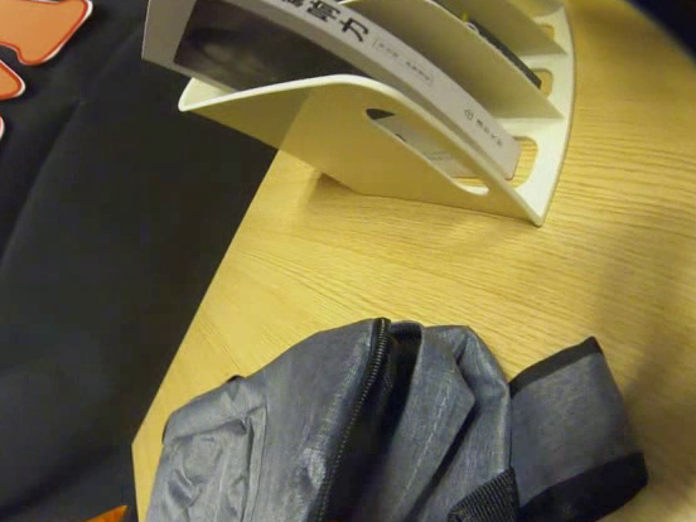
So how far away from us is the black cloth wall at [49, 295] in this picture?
The depth is 46.2 centimeters.
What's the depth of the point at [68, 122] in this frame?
Maybe 43.3 centimeters.
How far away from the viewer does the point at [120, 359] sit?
About 55.4 centimeters from the camera.
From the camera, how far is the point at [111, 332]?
It's 53.5 centimeters away.
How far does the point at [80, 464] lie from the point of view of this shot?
53.8 centimeters.
